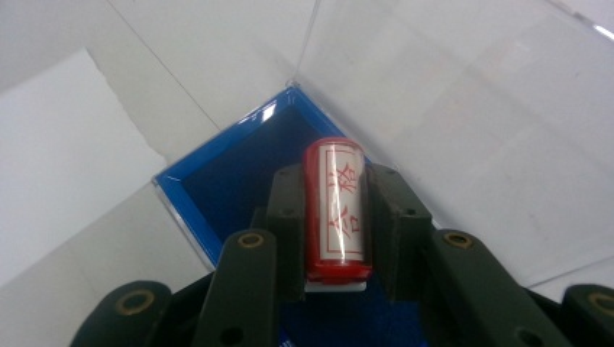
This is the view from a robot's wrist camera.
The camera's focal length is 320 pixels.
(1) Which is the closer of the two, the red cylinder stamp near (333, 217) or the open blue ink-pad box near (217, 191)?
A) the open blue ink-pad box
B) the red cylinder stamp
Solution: B)
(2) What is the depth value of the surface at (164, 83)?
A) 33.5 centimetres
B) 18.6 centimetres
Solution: B)
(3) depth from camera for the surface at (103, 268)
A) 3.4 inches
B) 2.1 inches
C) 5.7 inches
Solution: C)
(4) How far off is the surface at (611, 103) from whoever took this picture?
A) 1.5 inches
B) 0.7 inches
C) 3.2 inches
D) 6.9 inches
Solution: D)
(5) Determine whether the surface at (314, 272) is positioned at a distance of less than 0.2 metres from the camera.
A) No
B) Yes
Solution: B)
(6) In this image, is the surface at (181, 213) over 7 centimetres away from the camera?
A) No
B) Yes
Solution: B)
